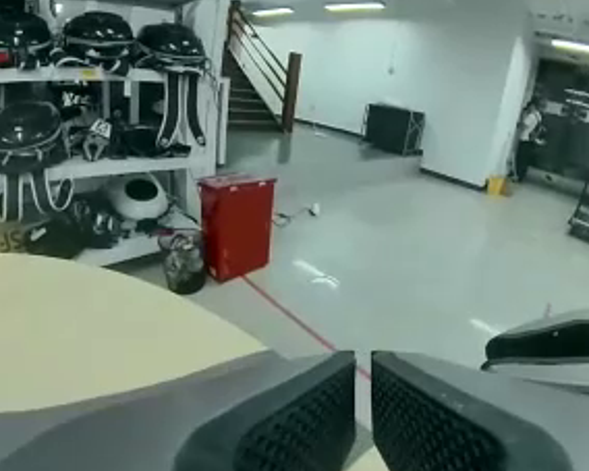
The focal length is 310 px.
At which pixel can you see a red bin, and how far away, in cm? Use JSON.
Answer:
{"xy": [237, 220], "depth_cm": 157.9}

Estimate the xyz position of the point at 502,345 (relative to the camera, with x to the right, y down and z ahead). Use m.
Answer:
(0.148, 0.085, 0.193)

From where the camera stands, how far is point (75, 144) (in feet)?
4.34

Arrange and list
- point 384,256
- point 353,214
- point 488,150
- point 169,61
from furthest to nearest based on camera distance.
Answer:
1. point 488,150
2. point 353,214
3. point 384,256
4. point 169,61

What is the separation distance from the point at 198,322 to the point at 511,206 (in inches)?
167.43

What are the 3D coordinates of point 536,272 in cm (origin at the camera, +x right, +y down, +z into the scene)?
(183.9, 33.0, 197.3)

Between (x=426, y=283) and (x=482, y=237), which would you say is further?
(x=482, y=237)

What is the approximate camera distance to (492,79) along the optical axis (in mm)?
3429

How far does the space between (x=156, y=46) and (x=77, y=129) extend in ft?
1.71

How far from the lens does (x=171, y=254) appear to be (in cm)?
155.4

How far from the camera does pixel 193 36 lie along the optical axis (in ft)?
4.30

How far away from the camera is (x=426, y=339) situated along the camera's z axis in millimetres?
1388

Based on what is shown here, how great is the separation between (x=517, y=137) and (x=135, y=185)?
556.0cm

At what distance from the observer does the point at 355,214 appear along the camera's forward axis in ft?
9.01

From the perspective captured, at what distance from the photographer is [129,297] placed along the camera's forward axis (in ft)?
1.38

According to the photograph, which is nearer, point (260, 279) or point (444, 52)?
point (260, 279)

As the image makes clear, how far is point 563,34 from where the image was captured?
3.06 metres

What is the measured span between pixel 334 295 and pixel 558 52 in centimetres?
604.7
